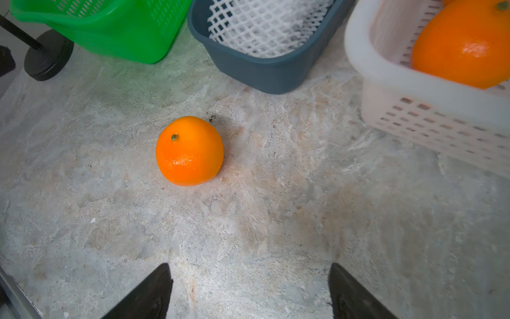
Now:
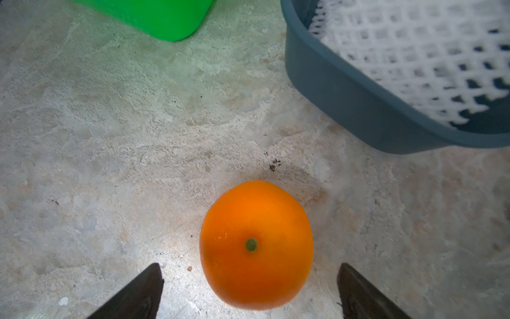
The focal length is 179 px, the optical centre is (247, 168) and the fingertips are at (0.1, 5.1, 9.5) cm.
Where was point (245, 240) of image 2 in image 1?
[172, 137]
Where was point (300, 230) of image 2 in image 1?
[206, 133]
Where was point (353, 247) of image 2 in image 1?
[260, 156]
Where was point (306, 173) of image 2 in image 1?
[231, 119]
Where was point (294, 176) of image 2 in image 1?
[224, 122]
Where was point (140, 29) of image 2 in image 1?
[136, 61]
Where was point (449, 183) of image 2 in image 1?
[320, 105]
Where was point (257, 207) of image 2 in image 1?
[179, 122]
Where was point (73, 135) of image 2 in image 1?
[100, 127]
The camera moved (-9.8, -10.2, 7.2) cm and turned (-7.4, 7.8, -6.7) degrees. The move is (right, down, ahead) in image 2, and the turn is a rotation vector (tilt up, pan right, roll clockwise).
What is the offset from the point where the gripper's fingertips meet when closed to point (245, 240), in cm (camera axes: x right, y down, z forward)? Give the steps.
Same point in image 1: (172, 137)
Lens distortion: small
Corrected for the turn = (172, 137) rotated by (7.4, -7.8, 6.7) degrees = (144, 98)
Disparity in y = 98 − 240 = -142 px
Pixels from centre = 98 − 168 = -70 px
Depth = (focal length × move down − pixels from centre × move ahead) ÷ disparity = (179 × (-10.2) − (-70) × 7.2) ÷ (-142) = (-1825.8 − (-504)) ÷ (-142) = -1321.8 ÷ (-142) = 9.3 cm
Right of the camera ≈ -0.1 cm
Down from the camera ≈ 3.5 cm
Offset = (right, down, depth) − fingertips = (-0.1, 3.5, 9.3) − (0.1, 5.1, 9.5) = (-0.2, -1.6, -0.2) cm
Between the fingers? maybe
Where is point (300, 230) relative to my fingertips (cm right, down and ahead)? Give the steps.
Same point in image 1: (206, 133)
Lens distortion: small
Corrected for the turn = (206, 133) rotated by (7.4, -7.8, 6.7) degrees = (184, 100)
Disparity in y = 100 − 230 = -130 px
Pixels from centre = 100 − 168 = -68 px
Depth = (focal length × move down − pixels from centre × move ahead) ÷ disparity = (179 × (-10.2) − (-68) × 7.2) ÷ (-130) = (-1825.8 − (-489.6)) ÷ (-130) = -1336.2 ÷ (-130) = 10.3 cm
Right of the camera ≈ 3.1 cm
Down from the camera ≈ 3.3 cm
Offset = (right, down, depth) − fingertips = (3.1, 3.3, 10.3) − (0.1, 5.1, 9.5) = (3.0, -1.8, 0.8) cm
Between the fingers? no
